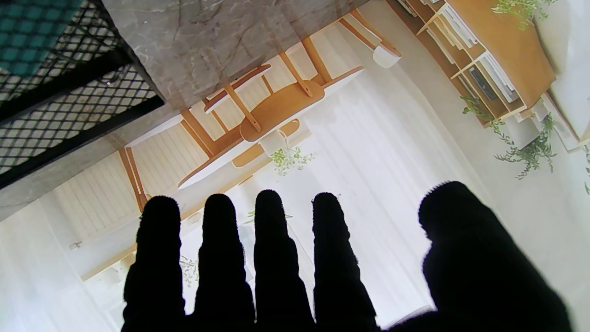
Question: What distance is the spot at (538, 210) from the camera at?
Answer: about 463 mm

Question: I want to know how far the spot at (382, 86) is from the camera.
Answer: about 485 mm

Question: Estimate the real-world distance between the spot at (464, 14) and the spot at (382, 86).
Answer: about 246 mm

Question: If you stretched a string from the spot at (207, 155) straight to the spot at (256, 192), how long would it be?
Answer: about 120 mm

